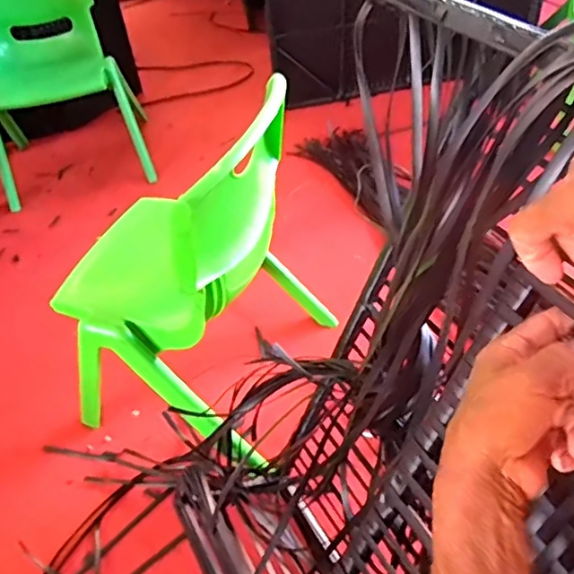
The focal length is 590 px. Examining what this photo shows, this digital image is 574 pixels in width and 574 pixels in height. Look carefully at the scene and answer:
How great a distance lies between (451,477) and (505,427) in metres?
0.038

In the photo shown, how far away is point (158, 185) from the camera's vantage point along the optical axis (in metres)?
1.540

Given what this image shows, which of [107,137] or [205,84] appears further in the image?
[205,84]

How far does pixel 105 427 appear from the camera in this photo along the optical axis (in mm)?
1004

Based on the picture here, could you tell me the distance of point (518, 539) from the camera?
0.938 feet

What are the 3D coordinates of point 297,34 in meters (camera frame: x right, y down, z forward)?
(0.028, -0.687, 1.606)

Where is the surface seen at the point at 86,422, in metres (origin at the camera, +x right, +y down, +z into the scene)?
(-0.340, 0.230, 0.993)

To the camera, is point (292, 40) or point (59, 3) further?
point (292, 40)

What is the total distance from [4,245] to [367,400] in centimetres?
109.3

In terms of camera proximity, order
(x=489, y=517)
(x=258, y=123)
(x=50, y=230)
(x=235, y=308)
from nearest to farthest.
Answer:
(x=489, y=517) → (x=258, y=123) → (x=235, y=308) → (x=50, y=230)

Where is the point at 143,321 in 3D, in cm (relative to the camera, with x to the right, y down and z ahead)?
(-19.6, 4.8, 80.7)

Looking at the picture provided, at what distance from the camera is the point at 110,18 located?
5.164 ft

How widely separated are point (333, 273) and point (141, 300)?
1.645 feet

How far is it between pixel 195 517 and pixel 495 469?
21.86 inches

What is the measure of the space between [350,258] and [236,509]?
59.7 centimetres

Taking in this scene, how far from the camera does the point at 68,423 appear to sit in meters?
1.019

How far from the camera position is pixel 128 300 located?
829 millimetres

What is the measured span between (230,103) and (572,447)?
1721 millimetres

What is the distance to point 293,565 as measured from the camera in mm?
786

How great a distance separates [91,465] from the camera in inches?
37.04

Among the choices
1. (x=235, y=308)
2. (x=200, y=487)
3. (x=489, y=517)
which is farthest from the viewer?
(x=235, y=308)

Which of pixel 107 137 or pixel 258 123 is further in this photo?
pixel 107 137

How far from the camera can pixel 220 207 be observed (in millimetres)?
646
